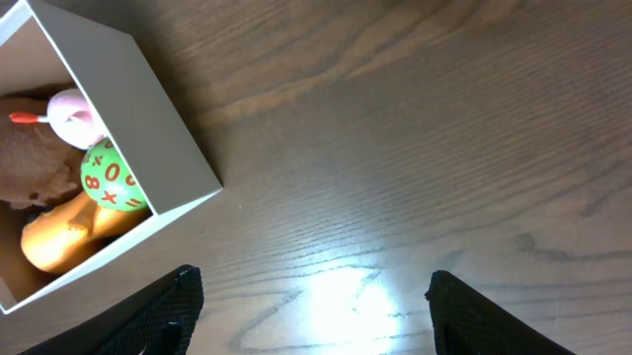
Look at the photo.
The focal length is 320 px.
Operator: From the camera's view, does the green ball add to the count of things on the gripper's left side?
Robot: yes
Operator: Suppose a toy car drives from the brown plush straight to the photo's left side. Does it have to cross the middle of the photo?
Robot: no
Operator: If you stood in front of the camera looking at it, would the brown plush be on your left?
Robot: no
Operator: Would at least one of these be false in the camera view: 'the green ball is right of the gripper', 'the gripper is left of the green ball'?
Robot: yes
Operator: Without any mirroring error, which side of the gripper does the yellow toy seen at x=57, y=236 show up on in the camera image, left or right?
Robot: left
